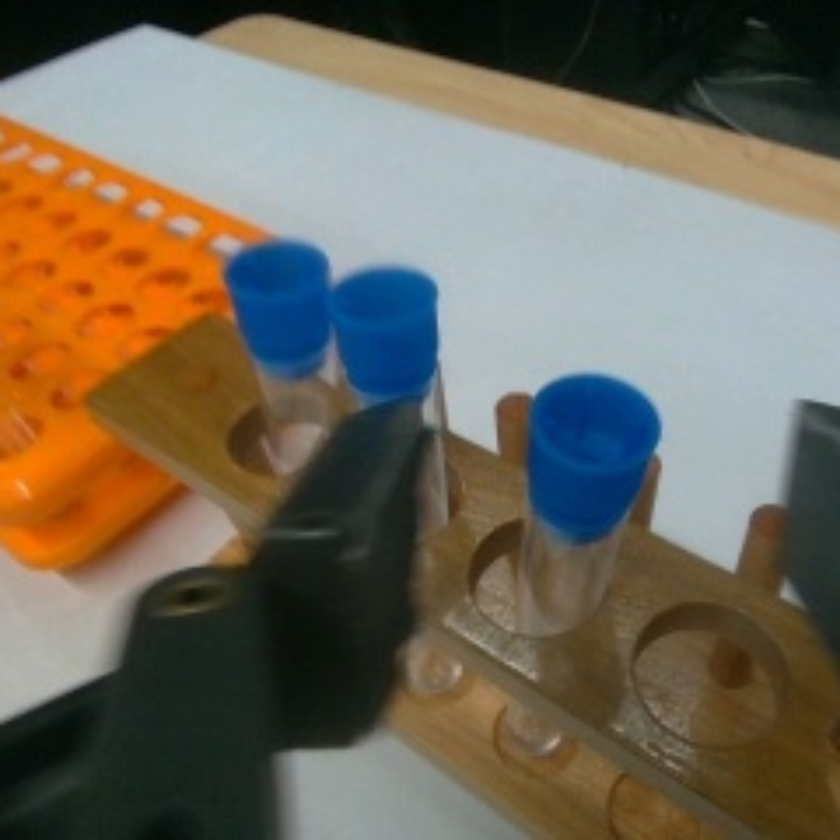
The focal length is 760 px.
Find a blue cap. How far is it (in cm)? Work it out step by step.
Pixel: (593, 418)
Endpoints: (595, 376), (595, 537)
Apparent span = 537 - 376 = 161 px
True span: about 2.1 cm
Depth = focal length * true span / apparent span = 760 * 2.1 / 161 = 9.9 cm
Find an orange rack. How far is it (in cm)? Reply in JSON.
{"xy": [57, 253], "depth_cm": 26.4}
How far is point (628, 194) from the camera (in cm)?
36.1
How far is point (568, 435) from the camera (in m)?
0.096
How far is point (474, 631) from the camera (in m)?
0.118
